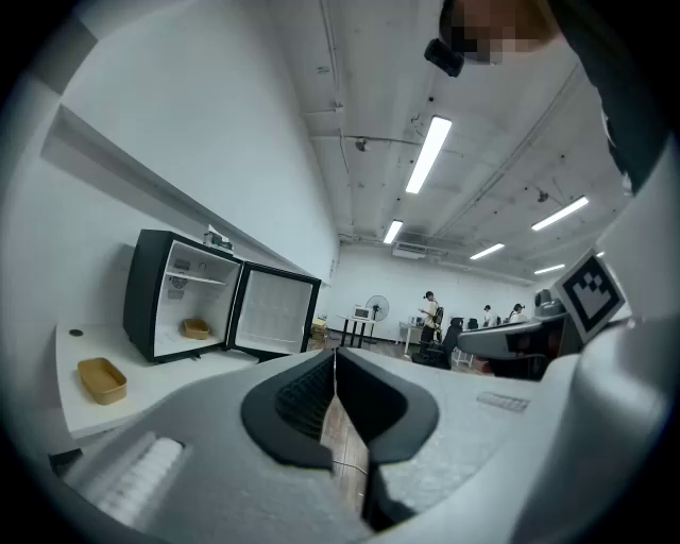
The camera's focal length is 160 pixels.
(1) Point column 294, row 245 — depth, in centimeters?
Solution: 198.2 cm
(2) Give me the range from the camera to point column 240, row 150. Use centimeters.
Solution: 80.5 cm
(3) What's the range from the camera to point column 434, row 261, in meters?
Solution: 4.656 m
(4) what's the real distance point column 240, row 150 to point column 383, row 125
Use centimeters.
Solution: 159.2 cm
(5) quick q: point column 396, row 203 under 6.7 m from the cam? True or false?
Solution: True
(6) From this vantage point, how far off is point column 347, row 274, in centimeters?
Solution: 507.7 cm
